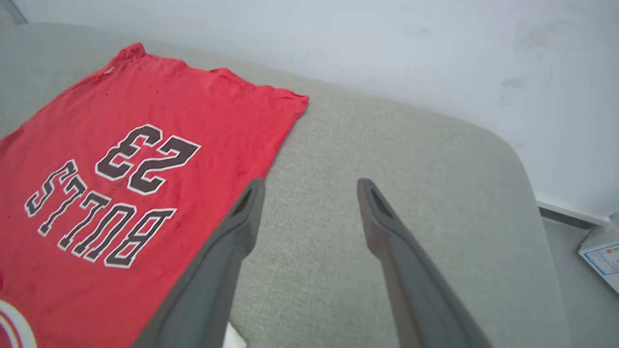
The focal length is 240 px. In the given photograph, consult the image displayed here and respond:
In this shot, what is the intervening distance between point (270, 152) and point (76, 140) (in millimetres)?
241

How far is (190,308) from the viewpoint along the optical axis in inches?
2.20

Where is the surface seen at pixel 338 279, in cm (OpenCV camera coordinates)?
(2.9, 10.5, 22.7)

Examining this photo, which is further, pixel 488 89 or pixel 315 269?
pixel 488 89

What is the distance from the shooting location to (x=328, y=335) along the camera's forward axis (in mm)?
203

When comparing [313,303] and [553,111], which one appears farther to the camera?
[553,111]

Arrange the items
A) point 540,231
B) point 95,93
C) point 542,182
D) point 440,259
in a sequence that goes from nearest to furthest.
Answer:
point 440,259 < point 540,231 < point 95,93 < point 542,182

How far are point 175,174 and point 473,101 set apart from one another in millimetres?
582

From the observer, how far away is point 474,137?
14.93 inches

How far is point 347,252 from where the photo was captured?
0.242 m

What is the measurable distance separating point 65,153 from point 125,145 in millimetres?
71

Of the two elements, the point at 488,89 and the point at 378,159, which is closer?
the point at 378,159

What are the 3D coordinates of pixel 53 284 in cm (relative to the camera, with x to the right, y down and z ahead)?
(-23.6, 10.7, 20.5)

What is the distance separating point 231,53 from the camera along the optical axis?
1.970 feet

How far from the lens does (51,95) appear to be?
33.1cm

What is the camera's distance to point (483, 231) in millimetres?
275

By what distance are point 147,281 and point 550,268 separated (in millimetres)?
434

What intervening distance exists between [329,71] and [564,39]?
42.9cm

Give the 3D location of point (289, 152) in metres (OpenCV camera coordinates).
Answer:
(-0.024, -0.023, 0.304)

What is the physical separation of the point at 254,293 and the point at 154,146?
212 millimetres

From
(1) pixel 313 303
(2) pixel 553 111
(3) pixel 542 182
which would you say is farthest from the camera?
(3) pixel 542 182

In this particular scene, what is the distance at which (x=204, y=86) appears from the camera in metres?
0.367

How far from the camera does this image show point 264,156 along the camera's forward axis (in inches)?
11.57
